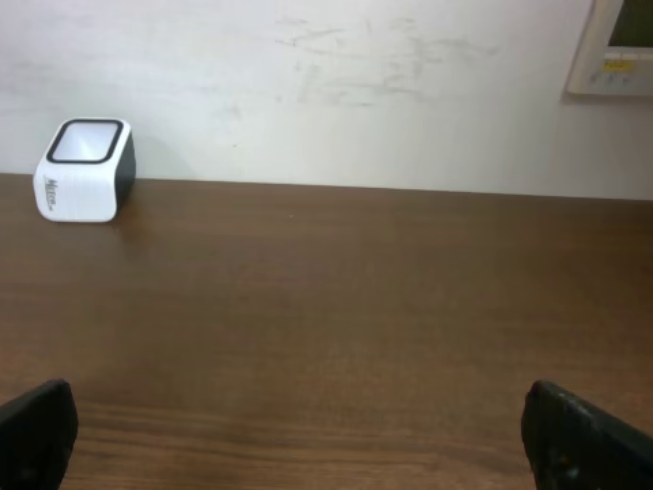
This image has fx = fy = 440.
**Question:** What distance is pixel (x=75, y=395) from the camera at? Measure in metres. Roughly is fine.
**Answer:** 0.29 metres

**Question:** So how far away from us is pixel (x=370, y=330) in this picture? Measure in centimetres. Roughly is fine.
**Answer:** 37 centimetres

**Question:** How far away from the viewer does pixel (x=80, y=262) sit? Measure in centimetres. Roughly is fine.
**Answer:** 42 centimetres

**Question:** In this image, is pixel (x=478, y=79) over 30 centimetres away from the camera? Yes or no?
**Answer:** yes

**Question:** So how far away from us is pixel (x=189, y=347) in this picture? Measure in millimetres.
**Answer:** 333 millimetres

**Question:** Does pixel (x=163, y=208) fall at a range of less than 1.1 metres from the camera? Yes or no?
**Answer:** yes

